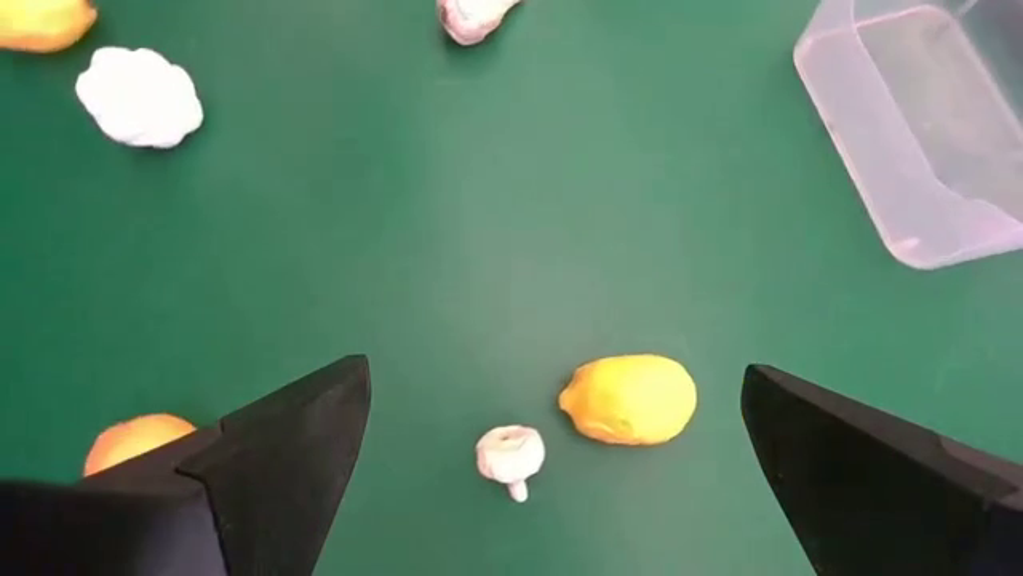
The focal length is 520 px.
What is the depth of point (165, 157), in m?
0.331
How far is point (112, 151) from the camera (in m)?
0.332
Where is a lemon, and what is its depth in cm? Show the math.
Position in the image: (627, 399)
Opposite edges: (558, 400), (696, 400)
Apparent size = 696 - 558 = 138 px
Real size: about 7.0 cm
Distance = focal length * real size / apparent size = 520 * 7.0 / 138 = 26.4 cm
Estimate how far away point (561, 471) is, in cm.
28.9
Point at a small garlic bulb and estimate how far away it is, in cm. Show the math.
Position in the image: (509, 447)
Opposite edges: (477, 443), (538, 471)
Apparent size = sqrt((538 - 477)^2 + (471 - 443)^2) = 67 px
Real size: about 3.5 cm
Distance = focal length * real size / apparent size = 520 * 3.5 / 67 = 27.2 cm
